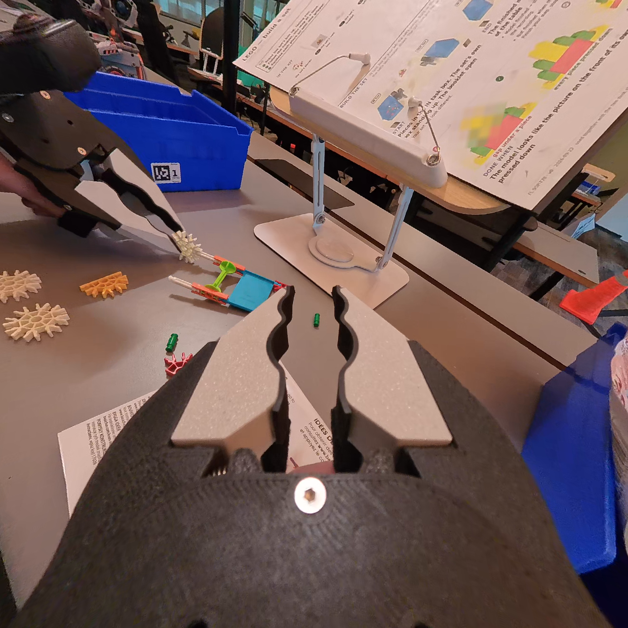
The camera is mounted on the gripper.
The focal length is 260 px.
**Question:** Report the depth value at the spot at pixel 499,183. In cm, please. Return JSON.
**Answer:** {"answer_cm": 22.7}

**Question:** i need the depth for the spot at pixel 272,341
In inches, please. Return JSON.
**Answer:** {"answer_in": 3.7}

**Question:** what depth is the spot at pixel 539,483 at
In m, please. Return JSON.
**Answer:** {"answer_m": 0.190}

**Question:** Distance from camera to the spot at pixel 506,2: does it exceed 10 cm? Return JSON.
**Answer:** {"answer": true}

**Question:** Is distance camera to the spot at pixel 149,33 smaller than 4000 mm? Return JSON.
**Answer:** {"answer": true}

